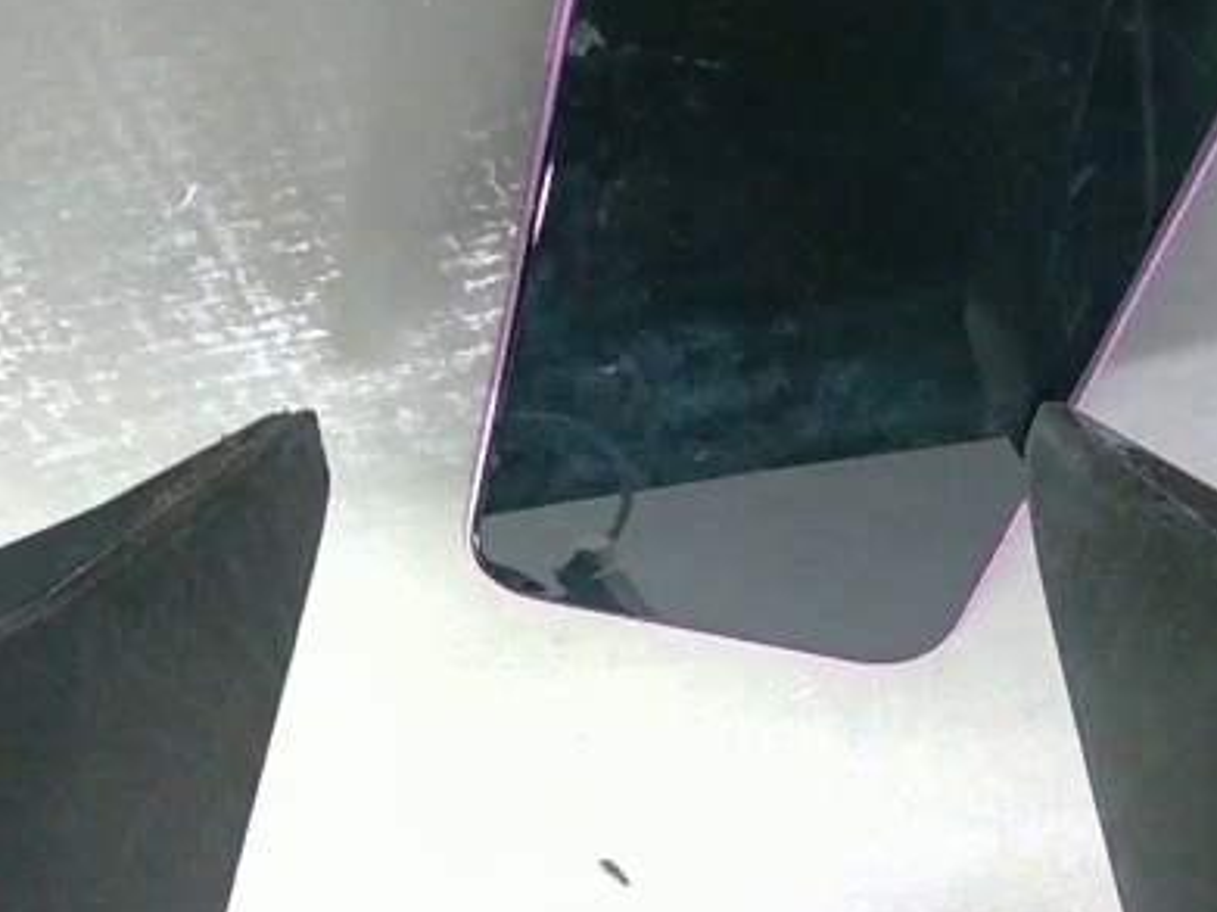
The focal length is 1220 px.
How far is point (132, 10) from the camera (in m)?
0.14
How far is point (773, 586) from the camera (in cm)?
16.9
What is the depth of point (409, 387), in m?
0.16
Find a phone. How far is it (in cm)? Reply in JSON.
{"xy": [888, 48], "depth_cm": 12.6}
